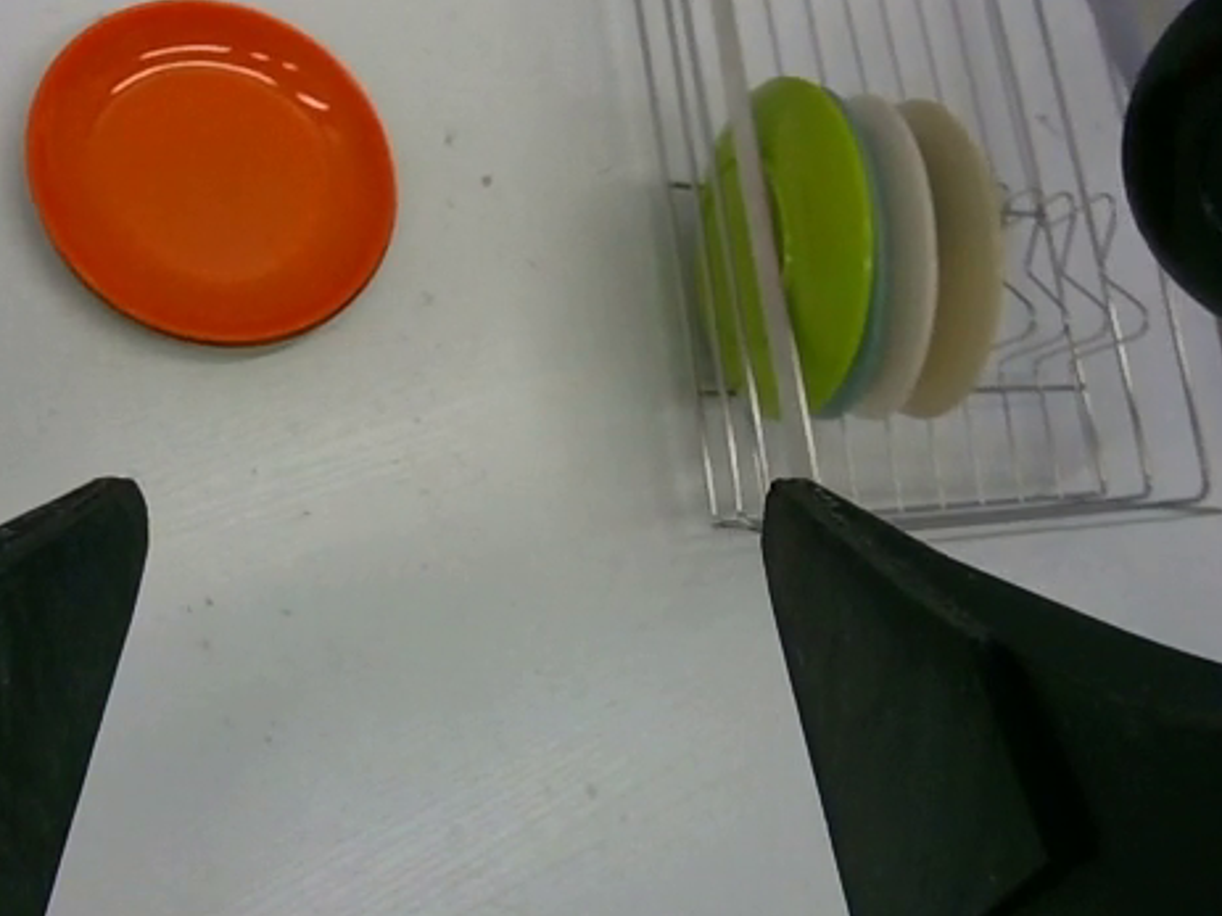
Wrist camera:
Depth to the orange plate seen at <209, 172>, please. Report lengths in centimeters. approx. 43.6 centimeters
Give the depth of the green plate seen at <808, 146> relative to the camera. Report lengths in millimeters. approx. 415 millimeters
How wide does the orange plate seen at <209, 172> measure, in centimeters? approx. 15.0 centimeters
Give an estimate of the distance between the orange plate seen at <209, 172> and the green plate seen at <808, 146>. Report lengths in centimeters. approx. 24.8 centimeters
